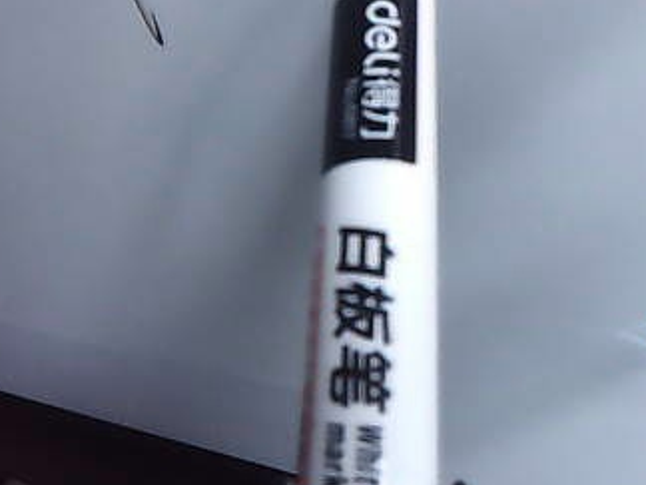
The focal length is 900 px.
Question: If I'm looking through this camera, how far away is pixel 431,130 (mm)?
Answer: 113 millimetres.

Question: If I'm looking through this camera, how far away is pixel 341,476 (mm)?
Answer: 94 millimetres.

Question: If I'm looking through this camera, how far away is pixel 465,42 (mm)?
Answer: 164 millimetres.

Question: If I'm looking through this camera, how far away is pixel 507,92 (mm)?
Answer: 169 millimetres.

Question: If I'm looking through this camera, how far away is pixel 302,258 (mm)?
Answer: 255 millimetres.

